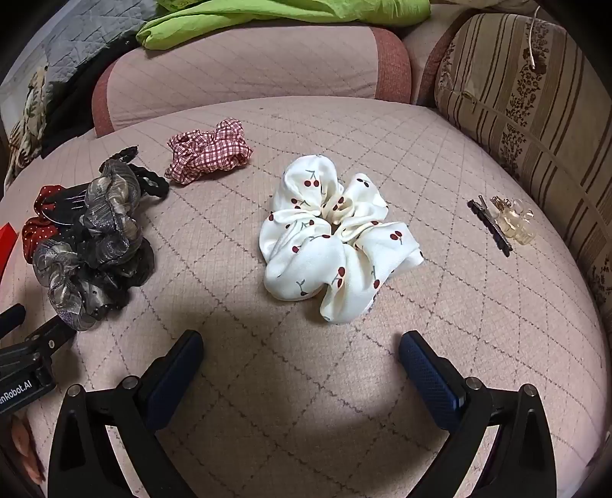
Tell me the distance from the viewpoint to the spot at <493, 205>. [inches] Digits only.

7.1

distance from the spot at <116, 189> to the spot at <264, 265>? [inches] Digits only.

4.1

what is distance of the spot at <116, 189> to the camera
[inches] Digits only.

4.0

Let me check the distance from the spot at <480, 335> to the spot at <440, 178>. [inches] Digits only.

6.5

